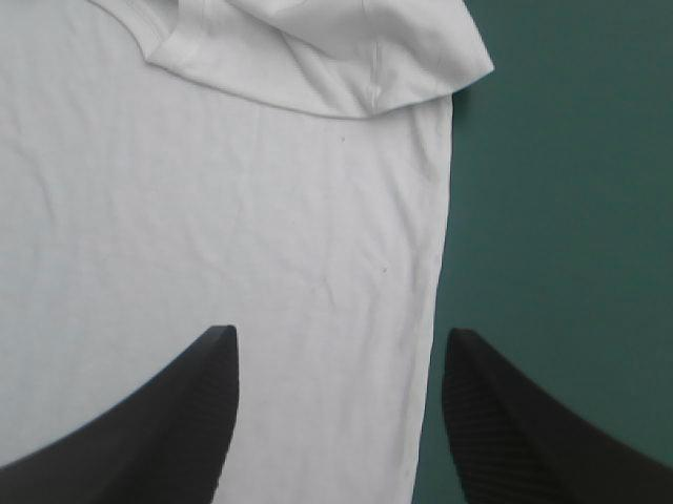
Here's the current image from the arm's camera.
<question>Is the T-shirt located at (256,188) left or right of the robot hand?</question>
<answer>Left, as far as I can tell.</answer>
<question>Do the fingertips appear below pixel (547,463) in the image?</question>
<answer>No.</answer>
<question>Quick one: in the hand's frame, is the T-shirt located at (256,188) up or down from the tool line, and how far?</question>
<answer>Go 1.4 inches down.</answer>
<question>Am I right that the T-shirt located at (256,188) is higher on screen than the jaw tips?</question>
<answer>Yes.</answer>
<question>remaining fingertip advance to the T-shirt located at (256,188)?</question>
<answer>10.5 inches more.</answer>
